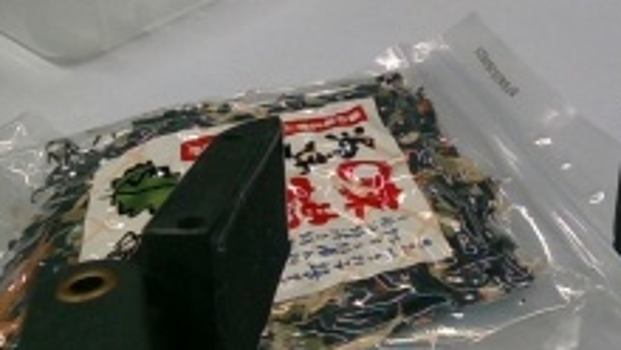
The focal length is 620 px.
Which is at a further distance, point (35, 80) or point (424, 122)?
point (35, 80)

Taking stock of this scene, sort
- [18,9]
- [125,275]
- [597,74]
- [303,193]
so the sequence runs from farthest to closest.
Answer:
[18,9]
[597,74]
[303,193]
[125,275]

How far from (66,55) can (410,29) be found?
0.198 m

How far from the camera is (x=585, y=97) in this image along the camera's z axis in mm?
289

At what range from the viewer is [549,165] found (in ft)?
0.832

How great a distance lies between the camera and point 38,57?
38.0 centimetres

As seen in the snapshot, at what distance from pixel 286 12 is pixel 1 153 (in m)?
0.180

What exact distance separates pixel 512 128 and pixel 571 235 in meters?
0.078

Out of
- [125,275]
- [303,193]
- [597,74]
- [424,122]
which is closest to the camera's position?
[125,275]

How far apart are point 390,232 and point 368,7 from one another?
0.728 feet

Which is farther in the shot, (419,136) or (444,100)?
(444,100)

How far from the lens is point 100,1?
0.355 meters

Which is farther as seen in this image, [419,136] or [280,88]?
[280,88]

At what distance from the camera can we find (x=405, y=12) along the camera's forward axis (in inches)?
14.92

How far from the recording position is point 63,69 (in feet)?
1.203

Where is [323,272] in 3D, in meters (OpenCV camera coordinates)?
(0.005, 0.031, 0.200)

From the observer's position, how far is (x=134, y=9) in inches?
14.71

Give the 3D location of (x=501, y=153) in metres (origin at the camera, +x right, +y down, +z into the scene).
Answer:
(0.081, -0.009, 0.254)

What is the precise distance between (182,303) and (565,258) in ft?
0.543

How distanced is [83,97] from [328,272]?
202mm

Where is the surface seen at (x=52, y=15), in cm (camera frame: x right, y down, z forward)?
(-13.7, -8.7, 34.6)

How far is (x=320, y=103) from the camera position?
275 millimetres

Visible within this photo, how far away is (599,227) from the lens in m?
0.219
